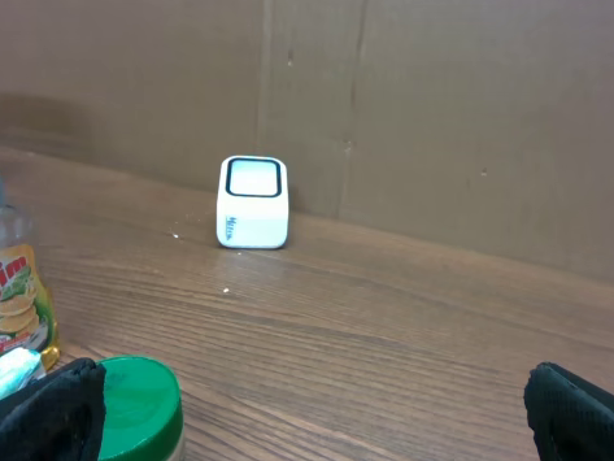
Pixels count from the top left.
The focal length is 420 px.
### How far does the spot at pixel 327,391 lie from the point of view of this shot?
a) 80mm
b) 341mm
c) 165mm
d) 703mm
b)

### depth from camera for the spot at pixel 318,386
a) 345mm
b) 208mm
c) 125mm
a)

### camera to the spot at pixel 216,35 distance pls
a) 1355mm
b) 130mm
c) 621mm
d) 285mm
c)

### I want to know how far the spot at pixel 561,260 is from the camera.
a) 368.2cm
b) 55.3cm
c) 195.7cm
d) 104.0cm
b)

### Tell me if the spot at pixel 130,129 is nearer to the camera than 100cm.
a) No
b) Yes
b)

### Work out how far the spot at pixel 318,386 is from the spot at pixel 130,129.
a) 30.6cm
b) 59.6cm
b)

